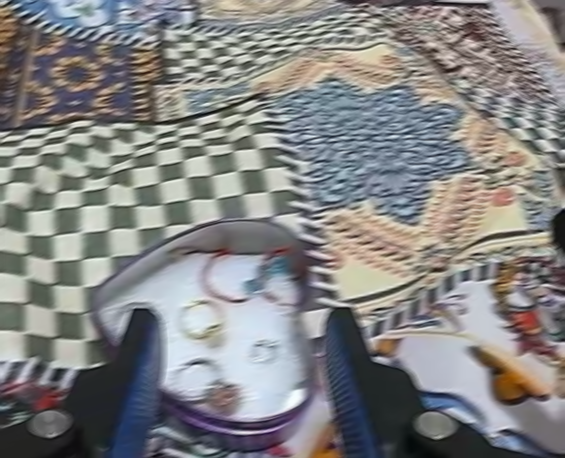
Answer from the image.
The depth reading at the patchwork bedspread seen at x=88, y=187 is 28.0 centimeters.
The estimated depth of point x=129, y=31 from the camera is 43.2 centimeters.
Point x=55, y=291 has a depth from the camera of 23.9 centimeters.
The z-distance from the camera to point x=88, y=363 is 22.7 centimeters.
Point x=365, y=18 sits 46.3 centimeters from the camera.
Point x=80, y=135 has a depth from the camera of 31.3 centimeters.
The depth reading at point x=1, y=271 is 22.6 centimeters.
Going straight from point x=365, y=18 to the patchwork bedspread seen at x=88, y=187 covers 31.1 centimeters.
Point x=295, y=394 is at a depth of 19.9 centimeters.
